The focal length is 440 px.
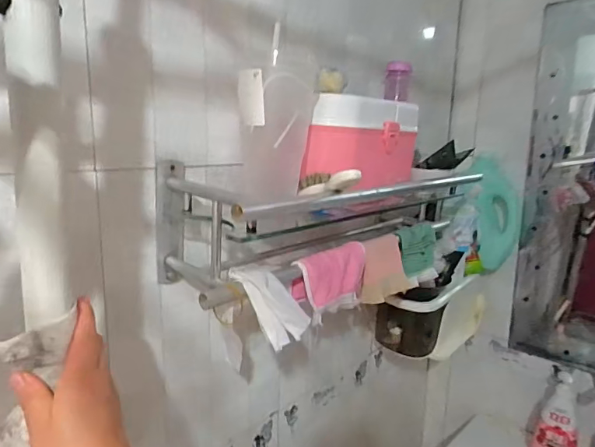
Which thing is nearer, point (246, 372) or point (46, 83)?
point (46, 83)

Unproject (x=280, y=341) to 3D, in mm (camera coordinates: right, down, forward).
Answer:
(-19, 129, 482)

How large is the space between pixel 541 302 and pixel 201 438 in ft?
5.78

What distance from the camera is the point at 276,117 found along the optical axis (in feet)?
1.76

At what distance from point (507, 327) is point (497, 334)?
0.099 ft

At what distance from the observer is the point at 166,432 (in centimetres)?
61.1

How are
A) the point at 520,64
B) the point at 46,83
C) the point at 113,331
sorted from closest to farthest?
the point at 46,83 < the point at 113,331 < the point at 520,64

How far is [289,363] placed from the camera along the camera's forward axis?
0.79 m

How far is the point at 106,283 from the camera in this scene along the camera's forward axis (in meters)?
0.52

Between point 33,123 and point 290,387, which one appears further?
point 290,387

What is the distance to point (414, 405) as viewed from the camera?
4.123ft

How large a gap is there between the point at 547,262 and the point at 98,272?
1.87 meters

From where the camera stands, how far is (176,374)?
0.62 meters

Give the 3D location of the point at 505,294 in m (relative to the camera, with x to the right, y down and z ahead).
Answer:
(0.492, 0.168, 1.045)

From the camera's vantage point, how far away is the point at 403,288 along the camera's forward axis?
0.72 metres

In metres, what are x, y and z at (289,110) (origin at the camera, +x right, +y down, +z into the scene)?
(-0.009, -0.137, 0.538)

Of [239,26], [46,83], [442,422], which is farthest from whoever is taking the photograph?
[442,422]

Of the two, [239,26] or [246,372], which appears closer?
[239,26]

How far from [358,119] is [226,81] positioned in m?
0.18

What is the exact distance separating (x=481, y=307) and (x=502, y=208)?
243 mm

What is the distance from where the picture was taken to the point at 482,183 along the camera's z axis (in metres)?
1.01

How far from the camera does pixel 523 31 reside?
37.99 inches

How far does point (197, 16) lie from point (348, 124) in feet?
0.78
